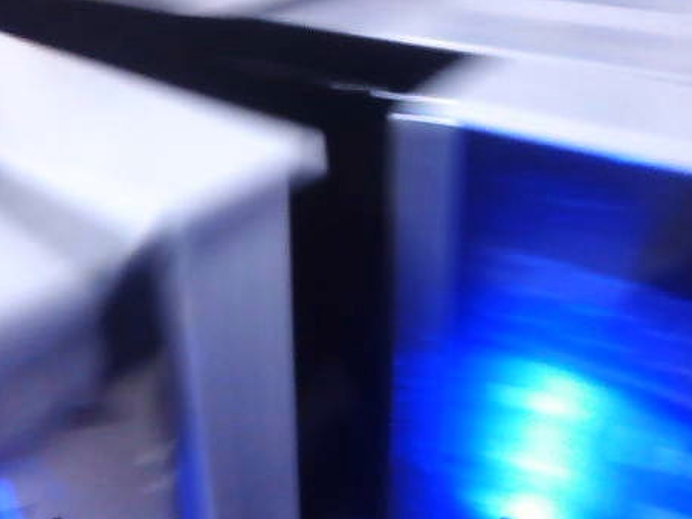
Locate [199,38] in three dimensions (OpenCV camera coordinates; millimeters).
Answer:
(-35, -53, 165)

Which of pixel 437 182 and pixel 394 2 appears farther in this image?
pixel 394 2

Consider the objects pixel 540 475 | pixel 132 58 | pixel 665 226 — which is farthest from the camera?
pixel 132 58

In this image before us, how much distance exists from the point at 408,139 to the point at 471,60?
0.024 metres

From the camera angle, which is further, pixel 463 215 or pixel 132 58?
pixel 132 58

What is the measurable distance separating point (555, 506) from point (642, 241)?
58mm

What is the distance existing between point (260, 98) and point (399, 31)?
3.8 cm

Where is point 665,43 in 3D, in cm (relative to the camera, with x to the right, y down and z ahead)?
(6.1, -4.2, 13.4)

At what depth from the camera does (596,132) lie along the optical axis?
100 millimetres

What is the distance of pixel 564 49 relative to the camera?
0.131 m

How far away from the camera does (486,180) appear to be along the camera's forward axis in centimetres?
11.1

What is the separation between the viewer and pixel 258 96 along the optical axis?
0.163 m

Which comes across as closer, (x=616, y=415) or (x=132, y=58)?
(x=616, y=415)

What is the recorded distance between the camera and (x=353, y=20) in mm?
151

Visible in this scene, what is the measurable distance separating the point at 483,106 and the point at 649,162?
0.026m

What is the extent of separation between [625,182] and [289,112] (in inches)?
3.26

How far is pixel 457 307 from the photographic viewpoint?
0.411 ft

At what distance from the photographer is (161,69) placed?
0.577ft

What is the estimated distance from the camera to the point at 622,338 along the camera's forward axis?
0.110 meters

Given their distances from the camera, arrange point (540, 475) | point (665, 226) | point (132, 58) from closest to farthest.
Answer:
point (665, 226)
point (540, 475)
point (132, 58)

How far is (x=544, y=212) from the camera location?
108 millimetres

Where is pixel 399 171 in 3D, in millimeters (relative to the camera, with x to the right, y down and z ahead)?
(9, -15, 119)

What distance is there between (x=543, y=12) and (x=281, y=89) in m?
0.061
